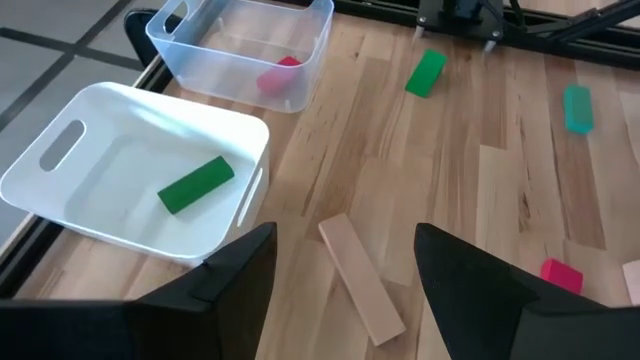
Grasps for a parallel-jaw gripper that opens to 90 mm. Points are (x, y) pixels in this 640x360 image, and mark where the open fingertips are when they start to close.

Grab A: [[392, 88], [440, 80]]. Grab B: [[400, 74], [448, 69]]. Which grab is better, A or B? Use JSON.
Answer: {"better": "B", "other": "finger_hits_object"}

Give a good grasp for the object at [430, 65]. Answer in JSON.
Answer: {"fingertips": [[408, 68], [443, 83]]}

